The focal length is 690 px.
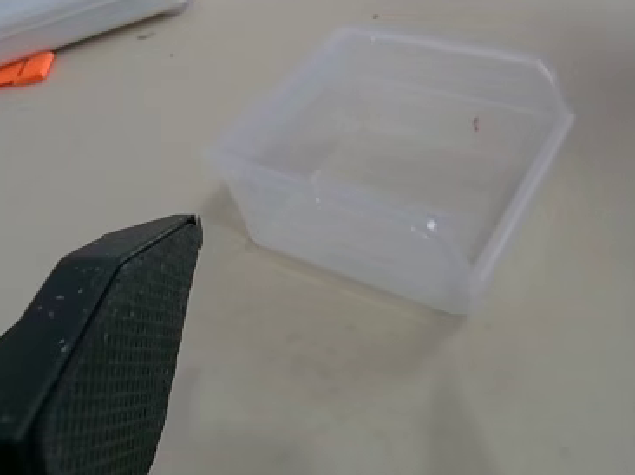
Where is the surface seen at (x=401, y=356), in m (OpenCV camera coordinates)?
(0.027, 0.038, 0.219)

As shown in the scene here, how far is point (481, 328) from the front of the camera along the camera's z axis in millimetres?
220

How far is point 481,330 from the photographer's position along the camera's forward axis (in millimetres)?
219

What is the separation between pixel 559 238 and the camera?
0.24 m

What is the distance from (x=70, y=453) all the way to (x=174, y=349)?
0.095ft

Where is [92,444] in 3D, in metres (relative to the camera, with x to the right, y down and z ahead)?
(-0.022, 0.020, 0.069)

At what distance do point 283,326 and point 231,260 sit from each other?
0.135 feet

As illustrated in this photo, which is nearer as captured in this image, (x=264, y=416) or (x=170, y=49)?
(x=264, y=416)

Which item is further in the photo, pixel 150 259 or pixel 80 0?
pixel 80 0

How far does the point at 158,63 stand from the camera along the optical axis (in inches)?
15.70

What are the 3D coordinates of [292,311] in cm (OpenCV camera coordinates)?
(-0.8, 2.5, 24.3)

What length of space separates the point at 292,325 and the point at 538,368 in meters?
0.08

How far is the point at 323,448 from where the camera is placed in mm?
202

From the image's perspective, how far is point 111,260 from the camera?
0.257 feet

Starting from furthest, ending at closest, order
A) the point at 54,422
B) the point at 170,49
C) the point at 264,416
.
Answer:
1. the point at 170,49
2. the point at 264,416
3. the point at 54,422

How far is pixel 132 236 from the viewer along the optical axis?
9.1cm

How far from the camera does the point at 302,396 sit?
0.709 ft

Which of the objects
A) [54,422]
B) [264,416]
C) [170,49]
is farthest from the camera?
[170,49]

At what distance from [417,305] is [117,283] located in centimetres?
16.6

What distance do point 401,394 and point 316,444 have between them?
0.03 metres

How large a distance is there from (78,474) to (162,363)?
0.074 ft

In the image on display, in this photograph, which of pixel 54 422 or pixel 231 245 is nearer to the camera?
pixel 54 422

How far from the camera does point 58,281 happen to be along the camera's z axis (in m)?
0.08
